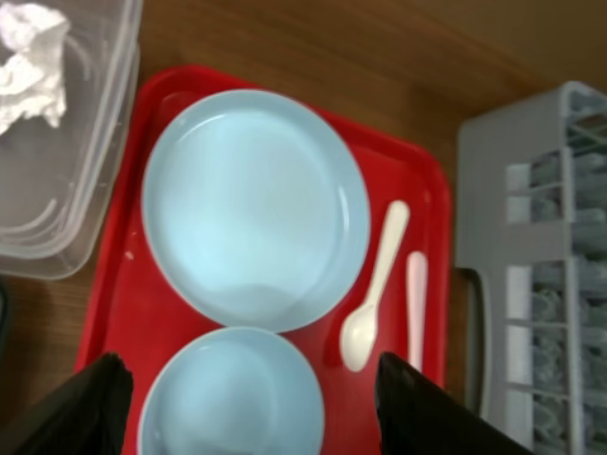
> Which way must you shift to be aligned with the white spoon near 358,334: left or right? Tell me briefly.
Confirmed: right.
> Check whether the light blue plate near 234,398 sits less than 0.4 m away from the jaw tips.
Yep.
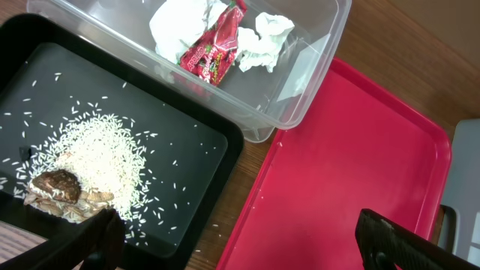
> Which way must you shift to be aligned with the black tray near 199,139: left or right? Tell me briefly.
Confirmed: left.
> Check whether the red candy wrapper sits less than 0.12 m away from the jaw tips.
Nope.
